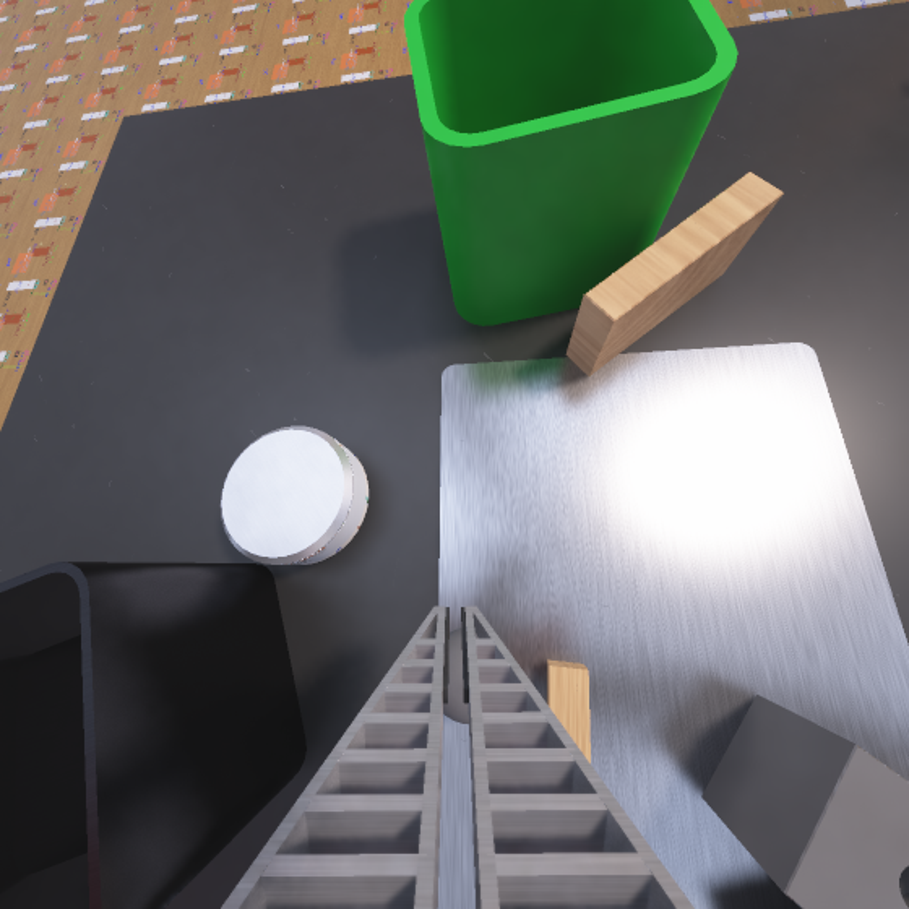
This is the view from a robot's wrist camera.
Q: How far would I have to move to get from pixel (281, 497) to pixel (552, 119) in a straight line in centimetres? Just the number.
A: 23
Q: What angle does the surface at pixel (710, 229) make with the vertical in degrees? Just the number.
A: 90
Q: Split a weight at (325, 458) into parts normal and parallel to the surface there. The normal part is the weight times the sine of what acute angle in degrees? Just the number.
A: 90
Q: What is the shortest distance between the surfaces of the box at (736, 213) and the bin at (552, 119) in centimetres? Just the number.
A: 1
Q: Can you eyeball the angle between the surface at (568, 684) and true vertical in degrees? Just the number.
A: 90
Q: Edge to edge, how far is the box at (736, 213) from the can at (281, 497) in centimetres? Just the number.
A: 16
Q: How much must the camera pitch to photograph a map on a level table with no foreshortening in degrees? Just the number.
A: 18
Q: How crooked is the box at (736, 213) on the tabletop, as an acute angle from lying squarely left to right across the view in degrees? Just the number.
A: 37
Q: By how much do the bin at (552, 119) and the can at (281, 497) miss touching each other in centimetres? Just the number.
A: 13
